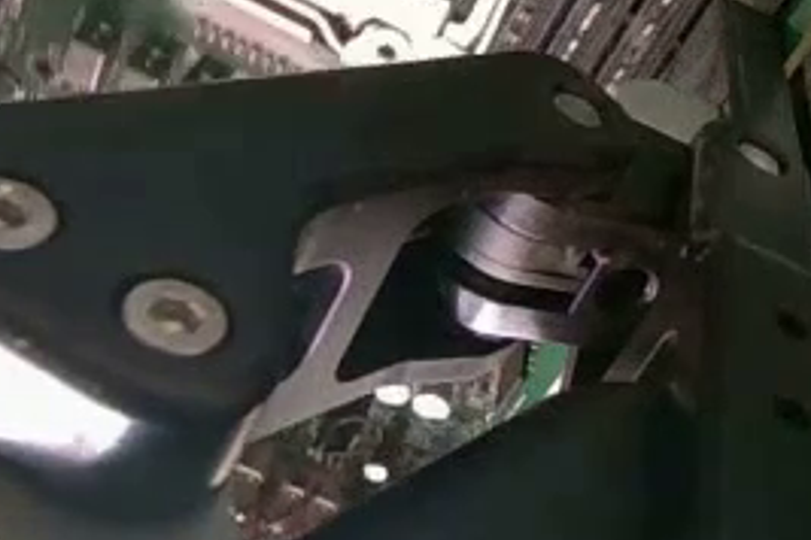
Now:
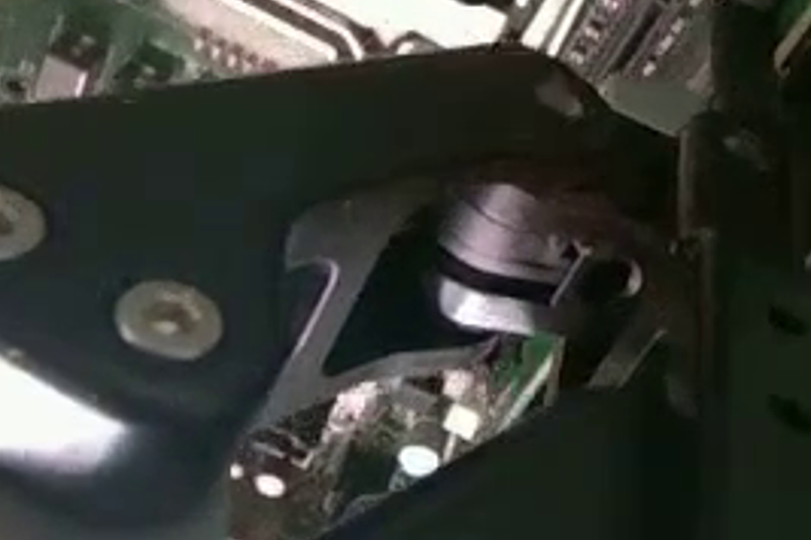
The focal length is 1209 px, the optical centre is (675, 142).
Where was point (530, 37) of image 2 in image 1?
[473, 21]
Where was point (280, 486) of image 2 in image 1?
hidden
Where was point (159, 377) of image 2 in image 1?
on the gripper
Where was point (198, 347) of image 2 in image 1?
on the gripper
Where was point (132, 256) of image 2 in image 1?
on the gripper
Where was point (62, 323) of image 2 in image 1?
on the gripper
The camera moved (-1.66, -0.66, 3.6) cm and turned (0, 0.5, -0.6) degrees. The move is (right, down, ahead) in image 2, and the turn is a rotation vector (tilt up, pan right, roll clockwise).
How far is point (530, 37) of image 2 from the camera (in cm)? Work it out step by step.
Same point in image 1: (473, 21)
Lens distortion: small
Without the rotation = (473, 21) rotated by (0, -0.5, 0.6) degrees = (463, 19)
Parallax in x = 463 - 530 = -67 px
Pixels from centre = 463 - 675 = -212 px
Depth = (focal length * move right - pixels from centre * move ahead) / parallax = (1209 * (-1.66) - (-212) * 3.6) / (-67) = (-2006.94 - (-763.2)) / (-67) = -1243.74 / (-67) = 18.6 cm
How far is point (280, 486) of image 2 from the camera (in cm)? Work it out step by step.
Same point in image 1: hidden, so can't triangulate
Depth ≈ 23.0 cm
